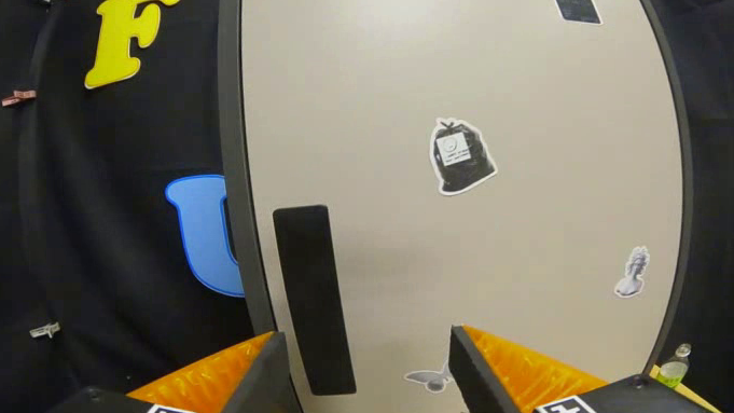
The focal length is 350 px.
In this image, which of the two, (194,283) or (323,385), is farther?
(194,283)

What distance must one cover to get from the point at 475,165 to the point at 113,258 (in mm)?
798

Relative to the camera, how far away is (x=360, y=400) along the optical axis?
23.0cm

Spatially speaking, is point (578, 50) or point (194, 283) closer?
point (578, 50)

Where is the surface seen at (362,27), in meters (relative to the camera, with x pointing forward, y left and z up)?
(0.202, 0.003, 0.133)

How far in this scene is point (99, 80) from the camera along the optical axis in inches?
25.34

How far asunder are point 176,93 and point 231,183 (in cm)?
63.4

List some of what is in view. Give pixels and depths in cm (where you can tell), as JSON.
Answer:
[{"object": "small bottle", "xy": [675, 368]}, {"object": "dark handle", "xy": [314, 300], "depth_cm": 22.0}]

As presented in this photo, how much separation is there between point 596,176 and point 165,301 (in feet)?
2.636

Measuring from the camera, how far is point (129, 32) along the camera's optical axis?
2.089 feet

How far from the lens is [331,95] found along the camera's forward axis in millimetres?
207

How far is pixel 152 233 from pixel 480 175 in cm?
71.6

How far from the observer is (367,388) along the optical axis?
0.229 m

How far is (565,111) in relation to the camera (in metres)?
0.210

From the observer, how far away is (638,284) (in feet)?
0.743

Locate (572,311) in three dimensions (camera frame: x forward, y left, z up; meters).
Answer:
(0.227, -0.156, -0.094)

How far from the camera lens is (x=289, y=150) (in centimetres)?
21.0
